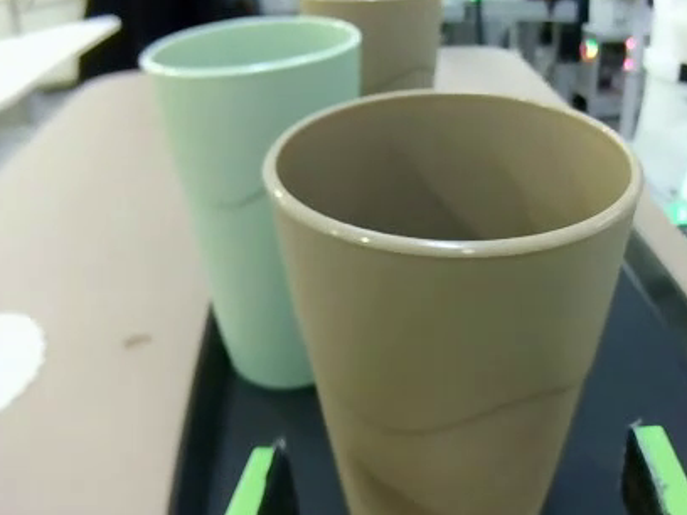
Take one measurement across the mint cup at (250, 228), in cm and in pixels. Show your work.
True size ≈ 17.2 cm
Edge pixels: (250, 19), (250, 381)
Apparent size = 381 - 19 = 362 px
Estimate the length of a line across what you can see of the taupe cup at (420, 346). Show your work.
True size ≈ 6.9 cm
Edge pixels: (315, 371), (611, 303)
Apparent size = √((611 - 315)² + (371 - 303)²) = 304 px
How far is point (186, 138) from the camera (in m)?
0.213
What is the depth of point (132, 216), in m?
0.439
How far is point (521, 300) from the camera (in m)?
0.110
